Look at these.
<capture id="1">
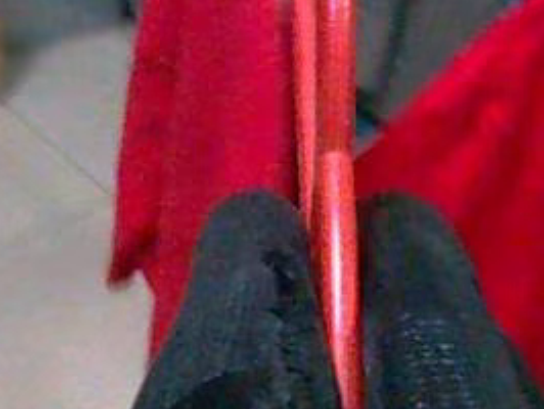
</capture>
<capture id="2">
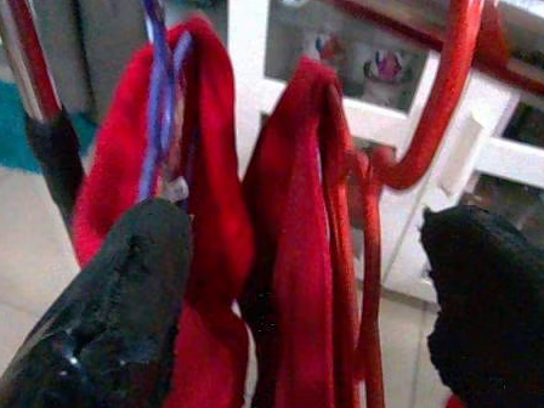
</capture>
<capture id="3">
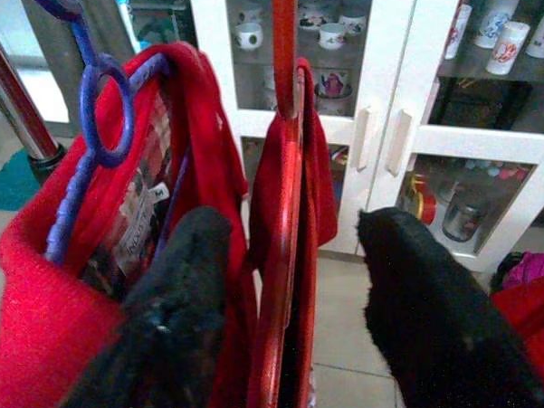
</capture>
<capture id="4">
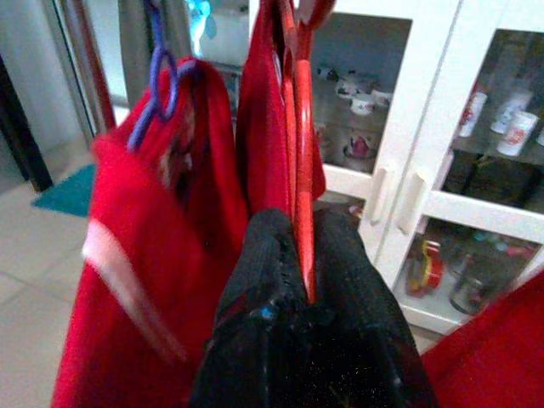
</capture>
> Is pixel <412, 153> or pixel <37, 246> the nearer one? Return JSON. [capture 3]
{"result": "pixel <37, 246>"}
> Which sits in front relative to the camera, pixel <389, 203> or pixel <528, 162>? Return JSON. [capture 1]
{"result": "pixel <389, 203>"}
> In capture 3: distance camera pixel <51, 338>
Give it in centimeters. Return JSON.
{"result_cm": 9.0}
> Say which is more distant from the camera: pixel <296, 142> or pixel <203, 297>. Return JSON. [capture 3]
{"result": "pixel <296, 142>"}
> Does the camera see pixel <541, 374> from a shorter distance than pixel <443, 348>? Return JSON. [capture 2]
{"result": true}
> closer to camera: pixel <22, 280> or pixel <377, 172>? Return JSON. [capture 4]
{"result": "pixel <377, 172>"}
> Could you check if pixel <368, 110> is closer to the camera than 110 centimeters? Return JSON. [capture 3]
{"result": true}
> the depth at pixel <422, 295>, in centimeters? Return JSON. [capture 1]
{"result_cm": 7.3}
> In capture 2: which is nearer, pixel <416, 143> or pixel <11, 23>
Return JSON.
{"result": "pixel <416, 143>"}
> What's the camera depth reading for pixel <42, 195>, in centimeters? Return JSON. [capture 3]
{"result_cm": 12.0}
